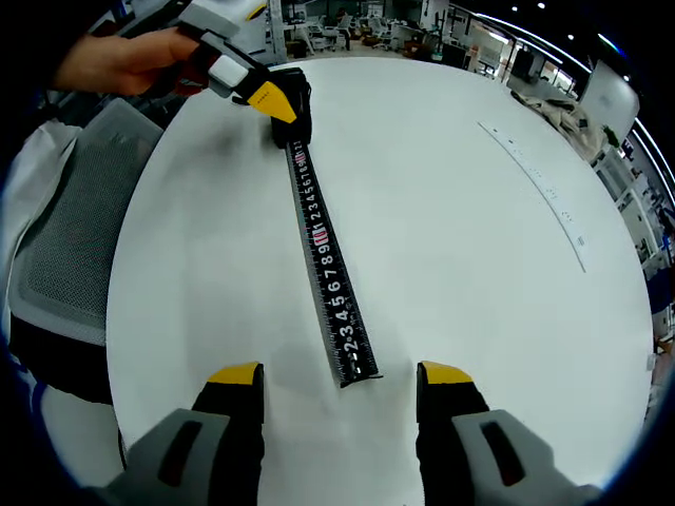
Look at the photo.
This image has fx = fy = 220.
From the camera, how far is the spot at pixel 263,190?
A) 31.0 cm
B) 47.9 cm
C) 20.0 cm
C
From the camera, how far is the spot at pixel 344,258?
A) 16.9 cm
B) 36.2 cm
A
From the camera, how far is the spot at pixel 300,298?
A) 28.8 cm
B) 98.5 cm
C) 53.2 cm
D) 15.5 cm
D
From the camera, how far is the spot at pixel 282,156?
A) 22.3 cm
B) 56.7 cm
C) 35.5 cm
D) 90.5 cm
A
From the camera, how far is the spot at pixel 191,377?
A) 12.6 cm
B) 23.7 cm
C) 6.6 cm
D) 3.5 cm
A
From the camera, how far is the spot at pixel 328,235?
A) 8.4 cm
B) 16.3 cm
B
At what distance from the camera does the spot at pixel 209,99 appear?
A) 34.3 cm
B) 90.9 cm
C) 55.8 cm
A
